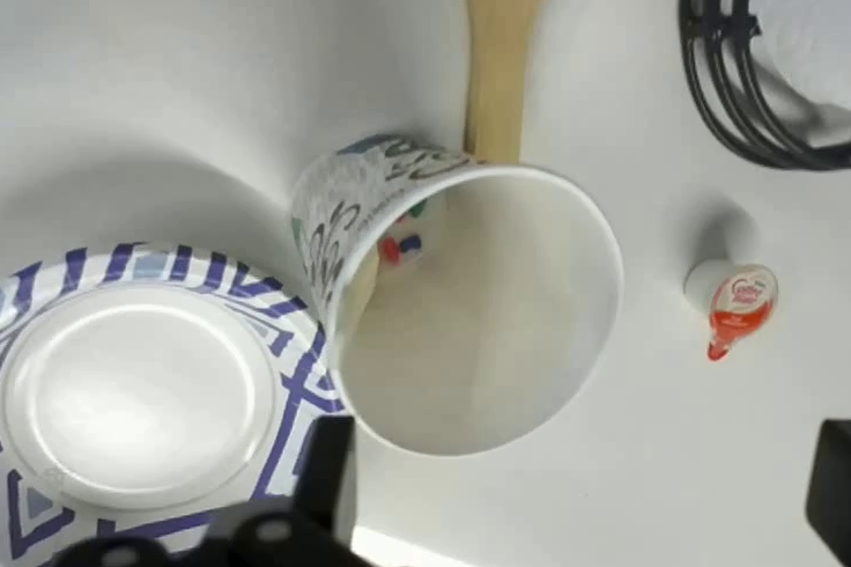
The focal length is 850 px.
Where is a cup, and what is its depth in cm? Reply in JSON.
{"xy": [460, 256], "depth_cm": 32.6}
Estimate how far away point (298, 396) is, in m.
0.32
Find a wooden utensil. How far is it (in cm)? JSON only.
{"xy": [501, 50], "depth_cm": 32.2}
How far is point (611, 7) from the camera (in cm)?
33.6
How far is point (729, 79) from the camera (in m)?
0.34
